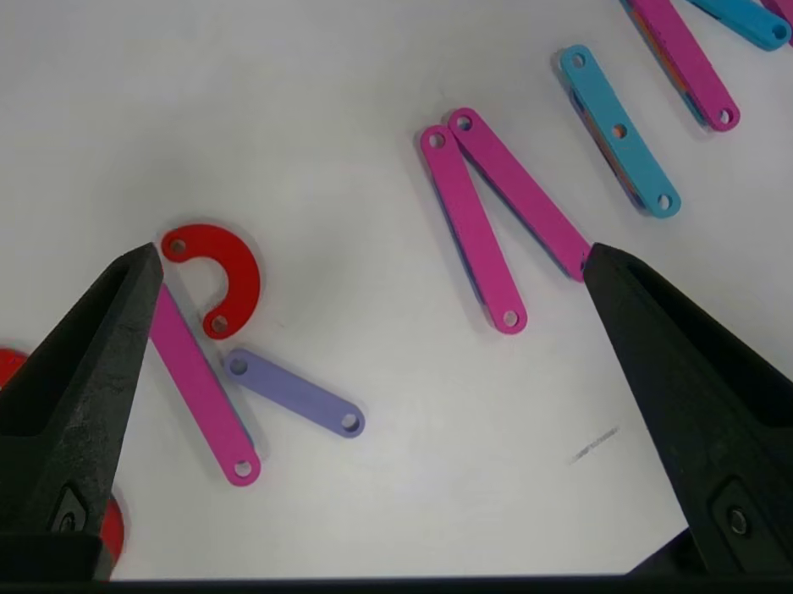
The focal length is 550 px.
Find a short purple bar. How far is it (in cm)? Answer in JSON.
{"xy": [293, 393], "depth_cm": 31.1}
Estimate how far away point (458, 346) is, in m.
0.323
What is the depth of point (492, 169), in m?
0.321
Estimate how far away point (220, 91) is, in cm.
32.6
